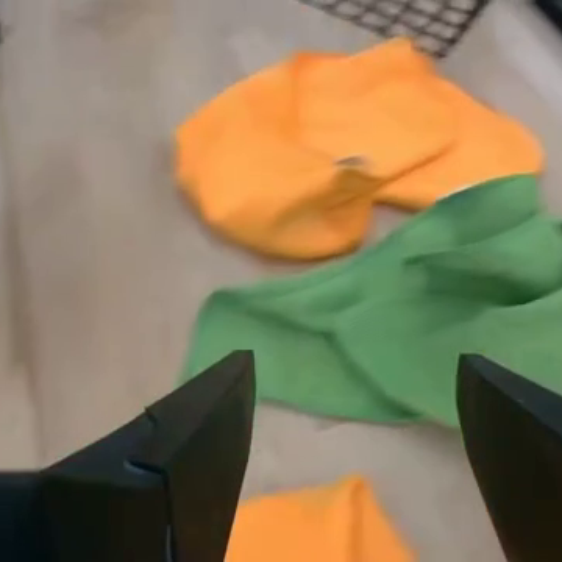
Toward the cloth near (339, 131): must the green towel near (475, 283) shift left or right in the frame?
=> Left
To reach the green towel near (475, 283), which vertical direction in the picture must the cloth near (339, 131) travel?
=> Down
